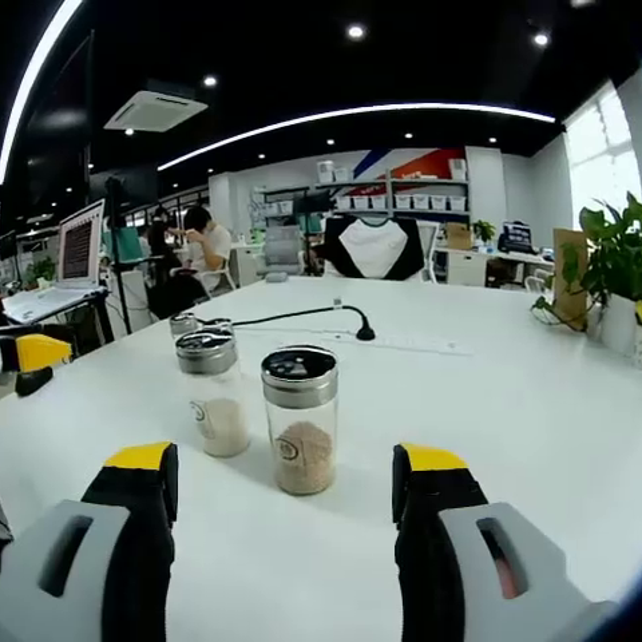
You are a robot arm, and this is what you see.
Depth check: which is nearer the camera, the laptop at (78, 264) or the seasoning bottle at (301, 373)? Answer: The seasoning bottle
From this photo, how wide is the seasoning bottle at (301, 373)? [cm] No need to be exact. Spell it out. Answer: Five centimetres
